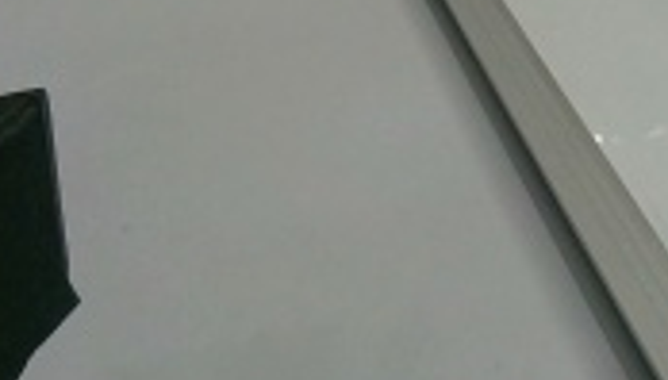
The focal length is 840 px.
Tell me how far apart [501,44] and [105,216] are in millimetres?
116

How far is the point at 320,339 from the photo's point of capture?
185 mm

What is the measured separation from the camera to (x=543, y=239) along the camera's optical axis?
19.6cm

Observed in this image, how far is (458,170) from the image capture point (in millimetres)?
214

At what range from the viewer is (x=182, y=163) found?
227mm

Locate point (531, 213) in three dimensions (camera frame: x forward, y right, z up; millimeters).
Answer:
(202, 48, -5)

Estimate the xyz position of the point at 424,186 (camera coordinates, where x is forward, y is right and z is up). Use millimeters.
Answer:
(212, 23, 1)

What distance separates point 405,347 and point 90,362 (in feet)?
0.222

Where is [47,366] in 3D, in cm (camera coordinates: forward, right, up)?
(18.7, -6.1, -3.7)

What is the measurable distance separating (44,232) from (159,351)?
0.105 metres

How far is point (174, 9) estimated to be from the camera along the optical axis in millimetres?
278

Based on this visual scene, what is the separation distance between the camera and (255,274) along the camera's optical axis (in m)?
0.199

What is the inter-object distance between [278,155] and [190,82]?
0.044 meters

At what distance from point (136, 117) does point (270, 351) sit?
91 mm

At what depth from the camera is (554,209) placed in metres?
0.201

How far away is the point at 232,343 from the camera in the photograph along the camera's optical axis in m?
0.187

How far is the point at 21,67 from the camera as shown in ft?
0.865
